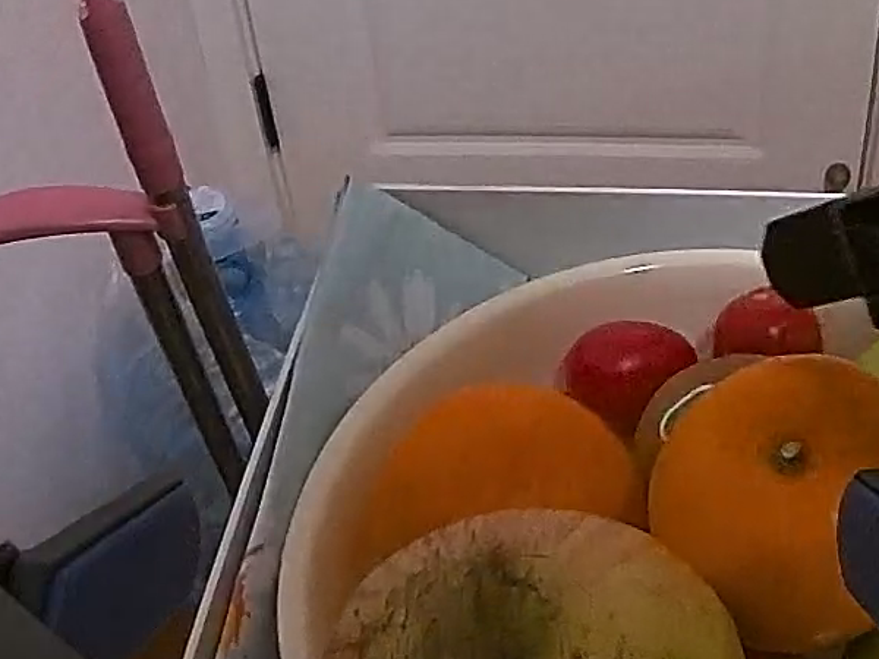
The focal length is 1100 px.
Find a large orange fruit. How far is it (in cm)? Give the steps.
Location: (495, 444)
Endpoints: (368, 492), (625, 442)
Apparent span = √((625 − 368)² + (492 − 442)²) = 262 px
Real span ≈ 5.8 cm
Depth = focal length × real span / apparent span = 1100 × 5.8 / 262 = 24.4 cm
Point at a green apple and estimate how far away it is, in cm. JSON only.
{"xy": [528, 649], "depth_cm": 16.1}
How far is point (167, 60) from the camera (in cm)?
121.9
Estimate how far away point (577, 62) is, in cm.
129.0
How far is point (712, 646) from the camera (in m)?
0.164
